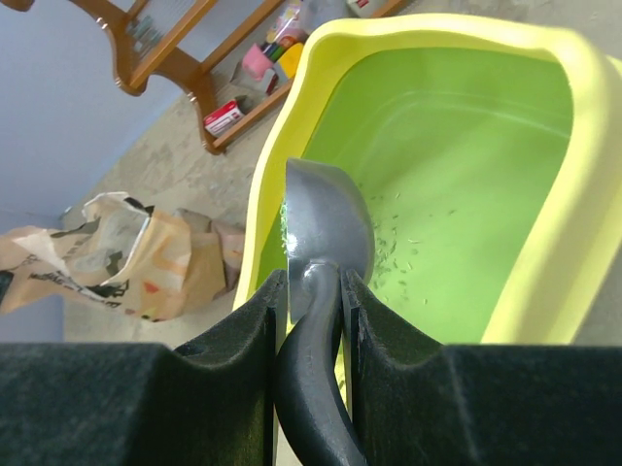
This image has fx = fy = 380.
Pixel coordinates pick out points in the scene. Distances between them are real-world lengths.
Say how far the point at (211, 139) is from the point at (454, 39). Roughly is fine.
Straight-line distance, the point at (211, 139) to the point at (454, 39): 16 inches.
Say how far the point at (38, 282) is from the point at (486, 21). Roughly is fine.
Straight-line distance, the point at (38, 282) to the point at (486, 21): 19 inches.
Say how far the point at (362, 256) is from the point at (474, 146). Roughly is fine.
Straight-line distance, the point at (362, 256) to the point at (474, 146): 10 inches.
How much distance separates the camera from the point at (604, 201)? Roughly is fine.
From where the picture was taken, the point at (604, 201) is about 8 inches away.
Now determine: the point at (362, 256) or the point at (38, 282), which is farther from the camera?
Out of the point at (362, 256) and the point at (38, 282), the one further from the camera is the point at (38, 282).
Is the point at (474, 146) nearer than 6.6 inches to the camera or not?
no
